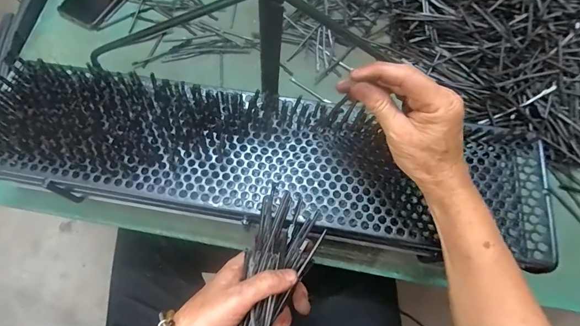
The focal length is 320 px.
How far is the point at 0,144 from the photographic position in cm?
31.7

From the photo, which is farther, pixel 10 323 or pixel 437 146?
pixel 10 323

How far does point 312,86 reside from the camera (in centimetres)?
48.7

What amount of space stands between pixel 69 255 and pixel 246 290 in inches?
36.22

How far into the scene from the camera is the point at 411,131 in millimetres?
276

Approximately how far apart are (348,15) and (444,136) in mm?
330

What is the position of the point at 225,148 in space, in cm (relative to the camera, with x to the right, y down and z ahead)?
(-7.2, -1.7, 35.0)

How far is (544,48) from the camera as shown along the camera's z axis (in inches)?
18.71

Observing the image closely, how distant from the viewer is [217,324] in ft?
0.881

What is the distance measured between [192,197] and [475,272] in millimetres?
258

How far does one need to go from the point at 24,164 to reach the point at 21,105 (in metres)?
0.064

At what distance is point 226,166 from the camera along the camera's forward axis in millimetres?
344

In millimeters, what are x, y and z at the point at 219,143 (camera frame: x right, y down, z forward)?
(-78, -21, 350)

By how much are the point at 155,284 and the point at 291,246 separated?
0.277 m

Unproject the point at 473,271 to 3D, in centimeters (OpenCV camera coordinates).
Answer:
(14.4, 8.6, 27.6)

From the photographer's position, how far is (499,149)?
1.217 feet

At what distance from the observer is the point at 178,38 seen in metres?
0.497

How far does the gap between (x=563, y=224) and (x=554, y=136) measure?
0.114m

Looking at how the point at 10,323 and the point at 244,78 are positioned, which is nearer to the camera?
the point at 244,78

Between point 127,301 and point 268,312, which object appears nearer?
point 268,312

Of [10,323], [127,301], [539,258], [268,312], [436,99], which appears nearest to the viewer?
[436,99]

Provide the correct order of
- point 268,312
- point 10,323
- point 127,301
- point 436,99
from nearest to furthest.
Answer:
1. point 436,99
2. point 268,312
3. point 127,301
4. point 10,323

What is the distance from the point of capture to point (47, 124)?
319mm
